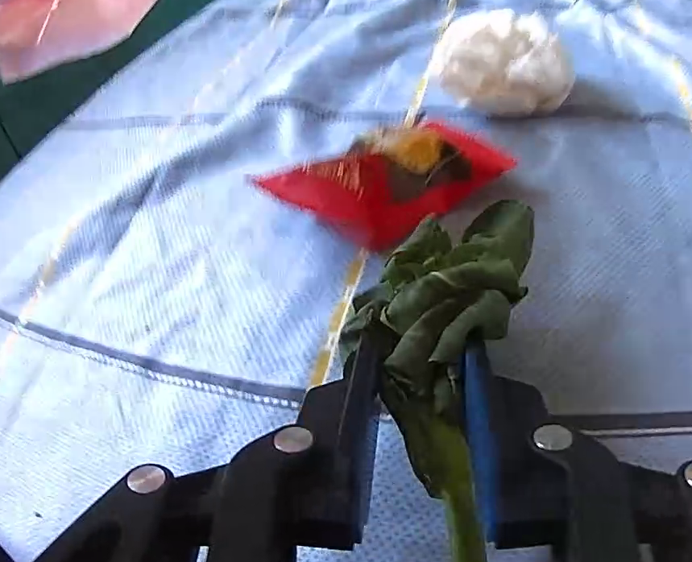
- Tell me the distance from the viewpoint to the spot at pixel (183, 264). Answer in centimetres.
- About 20.7 centimetres
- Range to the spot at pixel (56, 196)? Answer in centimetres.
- About 26.9 centimetres
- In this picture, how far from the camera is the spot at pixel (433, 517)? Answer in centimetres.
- About 12.4 centimetres
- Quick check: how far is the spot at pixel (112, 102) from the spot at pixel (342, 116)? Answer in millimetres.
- About 210 millimetres
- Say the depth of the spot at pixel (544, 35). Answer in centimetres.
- About 19.6 centimetres
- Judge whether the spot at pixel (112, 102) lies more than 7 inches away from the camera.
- Yes
